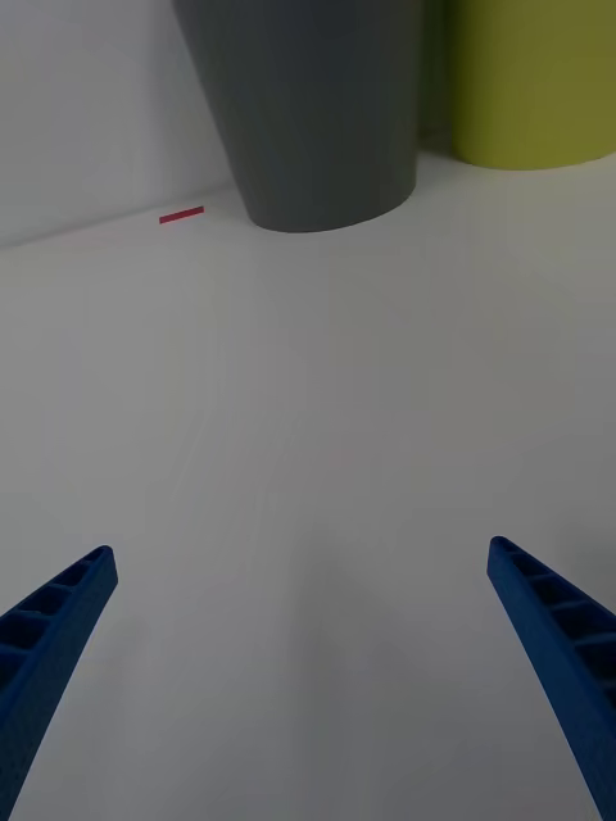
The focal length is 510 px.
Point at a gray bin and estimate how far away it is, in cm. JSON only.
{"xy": [315, 116], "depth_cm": 35.1}
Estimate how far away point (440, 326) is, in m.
0.289
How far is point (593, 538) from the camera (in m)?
0.180
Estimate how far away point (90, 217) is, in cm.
52.6
